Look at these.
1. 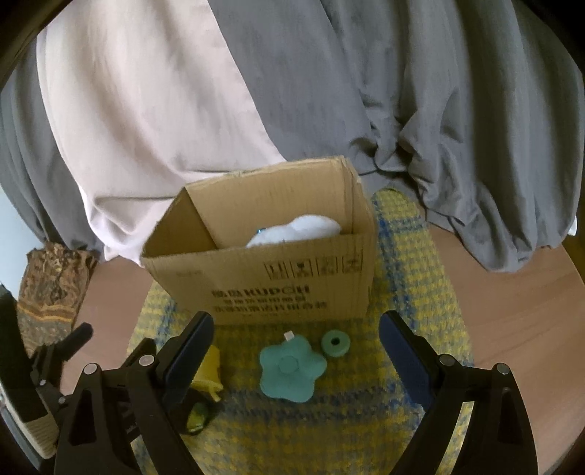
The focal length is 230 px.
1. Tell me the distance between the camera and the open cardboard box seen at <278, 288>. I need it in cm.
approx. 19.6 centimetres
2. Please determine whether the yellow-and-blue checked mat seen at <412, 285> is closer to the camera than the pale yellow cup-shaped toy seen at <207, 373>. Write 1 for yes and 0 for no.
0
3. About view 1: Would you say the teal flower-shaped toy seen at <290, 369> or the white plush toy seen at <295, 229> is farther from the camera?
the white plush toy
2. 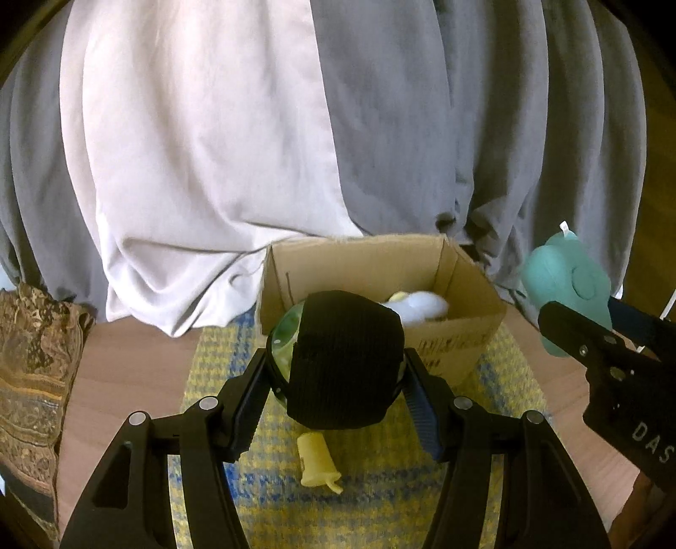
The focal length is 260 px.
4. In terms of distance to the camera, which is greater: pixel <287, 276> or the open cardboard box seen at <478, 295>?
pixel <287, 276>
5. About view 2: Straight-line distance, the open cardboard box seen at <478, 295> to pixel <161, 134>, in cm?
approx. 41.6 centimetres
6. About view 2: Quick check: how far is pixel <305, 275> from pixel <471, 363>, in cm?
approx. 22.1 centimetres
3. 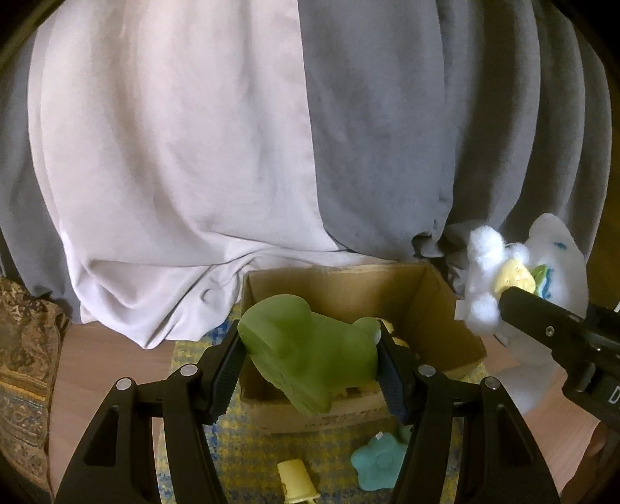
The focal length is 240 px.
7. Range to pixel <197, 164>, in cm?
approx. 26.0 centimetres
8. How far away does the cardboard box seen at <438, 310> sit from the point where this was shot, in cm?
approx. 25.2 centimetres
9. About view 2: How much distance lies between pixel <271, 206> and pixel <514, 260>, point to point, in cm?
approx. 42.8 centimetres
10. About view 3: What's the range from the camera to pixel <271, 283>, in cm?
approx. 25.7 centimetres
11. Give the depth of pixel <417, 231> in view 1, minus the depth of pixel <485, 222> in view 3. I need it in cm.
5.6 centimetres
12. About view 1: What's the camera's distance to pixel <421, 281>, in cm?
approx. 26.4 centimetres
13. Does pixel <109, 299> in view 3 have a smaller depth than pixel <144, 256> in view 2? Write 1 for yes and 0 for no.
1
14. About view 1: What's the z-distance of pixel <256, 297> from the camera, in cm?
approx. 20.8 centimetres
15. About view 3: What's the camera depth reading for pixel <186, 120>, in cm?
approx. 21.9 centimetres
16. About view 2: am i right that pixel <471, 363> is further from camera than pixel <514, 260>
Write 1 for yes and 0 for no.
0
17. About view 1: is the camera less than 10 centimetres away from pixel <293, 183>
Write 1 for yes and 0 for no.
0
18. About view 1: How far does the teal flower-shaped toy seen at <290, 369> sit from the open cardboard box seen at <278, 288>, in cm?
approx. 8.4 centimetres
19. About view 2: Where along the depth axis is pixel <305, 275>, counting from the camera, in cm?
approx. 32.2 centimetres
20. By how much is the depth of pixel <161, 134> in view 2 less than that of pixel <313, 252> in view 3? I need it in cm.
20.1 centimetres
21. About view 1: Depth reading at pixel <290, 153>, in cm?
approx. 37.1 centimetres
